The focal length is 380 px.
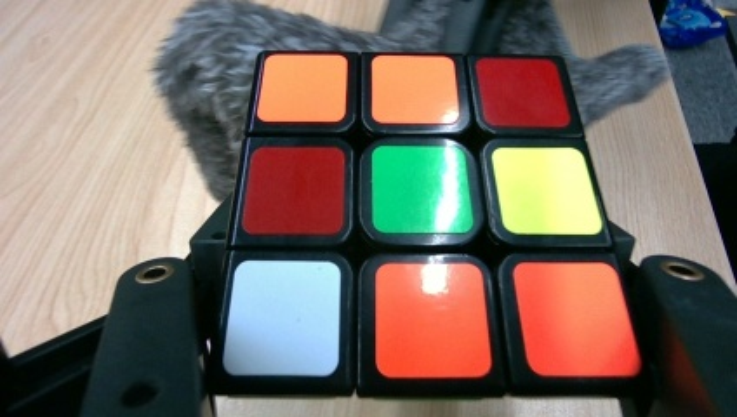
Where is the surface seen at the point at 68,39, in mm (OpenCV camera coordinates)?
(-228, -129, 284)

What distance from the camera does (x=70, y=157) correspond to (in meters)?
0.22

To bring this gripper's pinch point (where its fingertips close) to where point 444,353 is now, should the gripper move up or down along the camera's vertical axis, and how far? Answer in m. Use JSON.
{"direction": "down", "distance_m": 0.021}

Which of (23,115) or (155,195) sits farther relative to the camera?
(23,115)

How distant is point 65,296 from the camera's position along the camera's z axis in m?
0.18

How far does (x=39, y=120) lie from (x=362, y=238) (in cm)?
28.0

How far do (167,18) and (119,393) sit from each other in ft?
1.02

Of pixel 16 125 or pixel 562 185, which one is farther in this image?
pixel 16 125

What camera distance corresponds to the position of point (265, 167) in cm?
7.5

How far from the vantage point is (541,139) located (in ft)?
0.24

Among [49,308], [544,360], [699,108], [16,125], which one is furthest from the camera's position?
[699,108]

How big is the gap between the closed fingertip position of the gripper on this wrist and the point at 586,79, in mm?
77

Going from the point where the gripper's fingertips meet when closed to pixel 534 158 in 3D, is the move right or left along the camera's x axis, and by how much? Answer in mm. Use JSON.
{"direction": "right", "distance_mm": 22}

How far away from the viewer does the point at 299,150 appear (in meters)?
0.08

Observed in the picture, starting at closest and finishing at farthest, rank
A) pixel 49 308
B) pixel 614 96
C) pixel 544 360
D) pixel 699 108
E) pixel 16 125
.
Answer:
pixel 544 360 → pixel 614 96 → pixel 49 308 → pixel 16 125 → pixel 699 108

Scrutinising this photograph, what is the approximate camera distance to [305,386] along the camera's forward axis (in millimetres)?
60

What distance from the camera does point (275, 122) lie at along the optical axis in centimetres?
7.7

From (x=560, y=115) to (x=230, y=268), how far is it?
2.78 inches

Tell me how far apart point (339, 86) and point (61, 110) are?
25.8 centimetres

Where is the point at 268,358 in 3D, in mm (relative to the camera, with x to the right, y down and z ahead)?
(-16, 24, 61)

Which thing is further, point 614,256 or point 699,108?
point 699,108

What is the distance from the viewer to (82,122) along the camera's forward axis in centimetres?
23.5

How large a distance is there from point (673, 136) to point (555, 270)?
170 mm

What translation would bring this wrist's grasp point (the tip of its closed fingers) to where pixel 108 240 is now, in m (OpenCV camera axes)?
(-0.141, 0.014, 0.078)

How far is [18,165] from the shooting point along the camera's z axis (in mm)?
223

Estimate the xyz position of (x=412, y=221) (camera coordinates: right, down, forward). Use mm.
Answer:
(8, 2, 70)

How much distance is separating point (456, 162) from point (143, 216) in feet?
0.59
